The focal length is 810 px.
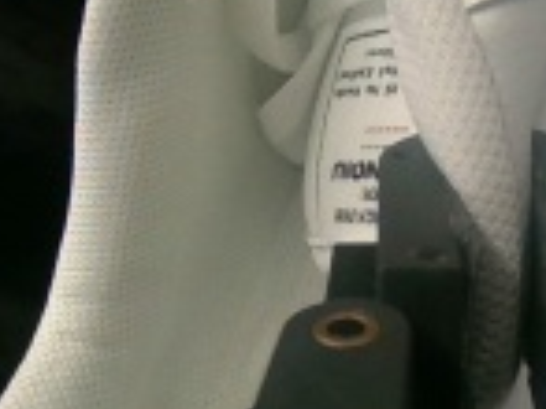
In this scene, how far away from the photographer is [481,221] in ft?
0.292

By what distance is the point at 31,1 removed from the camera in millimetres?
1180

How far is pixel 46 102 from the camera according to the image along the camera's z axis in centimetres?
125.7

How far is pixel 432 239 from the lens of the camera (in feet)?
0.262

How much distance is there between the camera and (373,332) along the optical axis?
71 mm

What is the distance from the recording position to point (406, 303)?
0.077m

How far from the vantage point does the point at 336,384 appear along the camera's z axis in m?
0.065

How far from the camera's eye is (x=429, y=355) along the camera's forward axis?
0.255ft
